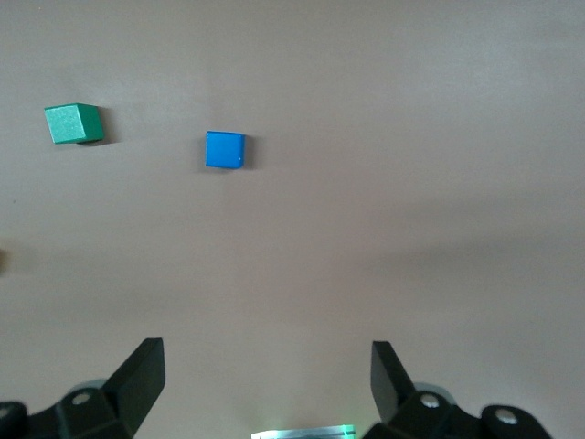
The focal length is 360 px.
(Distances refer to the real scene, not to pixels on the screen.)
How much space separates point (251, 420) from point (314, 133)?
524mm

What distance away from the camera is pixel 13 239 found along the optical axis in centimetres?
57.6

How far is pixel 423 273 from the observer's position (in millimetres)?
589

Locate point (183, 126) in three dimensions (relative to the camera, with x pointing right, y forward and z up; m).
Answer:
(-0.170, 0.539, 0.144)

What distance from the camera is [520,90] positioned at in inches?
20.78

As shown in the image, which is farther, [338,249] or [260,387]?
[260,387]

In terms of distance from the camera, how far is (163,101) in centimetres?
53.2

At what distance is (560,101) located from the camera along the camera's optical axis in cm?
53.1

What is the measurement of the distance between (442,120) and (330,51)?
0.653 ft

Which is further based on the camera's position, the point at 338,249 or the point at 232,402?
the point at 232,402

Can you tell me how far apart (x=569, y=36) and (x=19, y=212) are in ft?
2.902

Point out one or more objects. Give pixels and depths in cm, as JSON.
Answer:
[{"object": "blue cube", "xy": [224, 149], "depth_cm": 50.1}]

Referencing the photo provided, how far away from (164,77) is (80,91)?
130 mm

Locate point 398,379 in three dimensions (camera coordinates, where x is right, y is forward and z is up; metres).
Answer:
(0.035, 0.117, -0.053)

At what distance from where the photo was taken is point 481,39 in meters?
0.513

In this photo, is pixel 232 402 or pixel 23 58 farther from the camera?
pixel 232 402

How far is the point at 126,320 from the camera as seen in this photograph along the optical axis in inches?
23.84

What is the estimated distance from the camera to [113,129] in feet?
1.772
